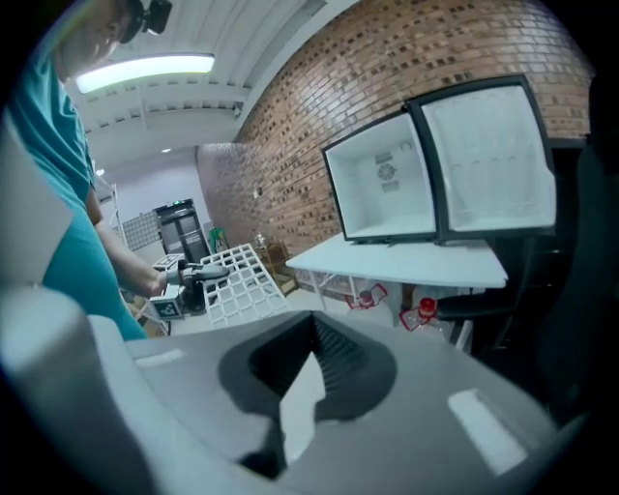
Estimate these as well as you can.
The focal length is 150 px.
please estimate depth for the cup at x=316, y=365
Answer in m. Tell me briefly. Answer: I can't tell, because I don't see any cup.
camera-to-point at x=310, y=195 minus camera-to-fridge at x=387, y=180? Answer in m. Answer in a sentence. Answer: The distance from the camera to the point at x=310, y=195 exceeds that to the fridge at x=387, y=180 by 0.60 m.
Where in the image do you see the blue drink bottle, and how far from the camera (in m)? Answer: The camera can't see the blue drink bottle from here.
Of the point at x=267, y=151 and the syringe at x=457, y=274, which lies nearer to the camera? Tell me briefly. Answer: The camera can't see the syringe from here.
